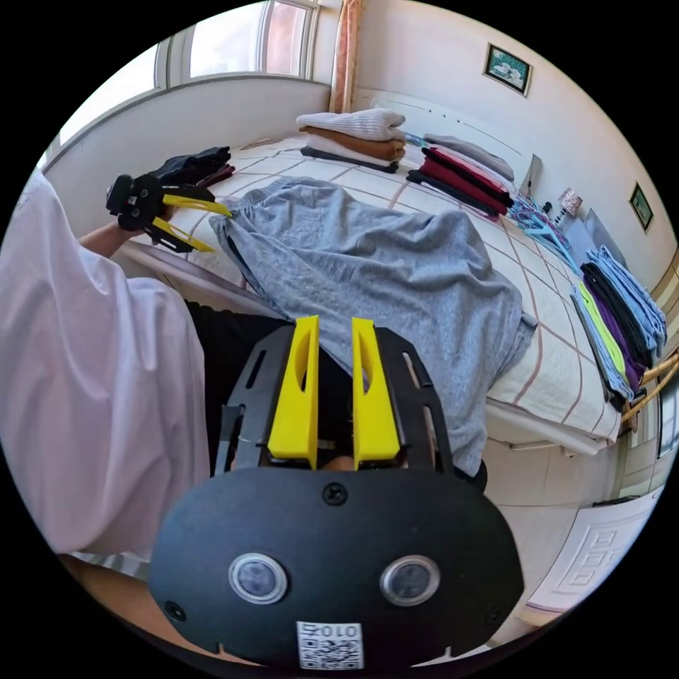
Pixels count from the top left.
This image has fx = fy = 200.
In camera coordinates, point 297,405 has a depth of seventy-two millimetres.
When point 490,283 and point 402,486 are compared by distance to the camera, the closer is point 402,486.
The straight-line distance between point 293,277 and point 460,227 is two hundred seventy-five millimetres.
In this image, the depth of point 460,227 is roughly two hundred fifty millimetres.
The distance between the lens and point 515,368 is two hundred fifty-four millimetres.
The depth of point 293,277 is two hundred seventy-one millimetres.
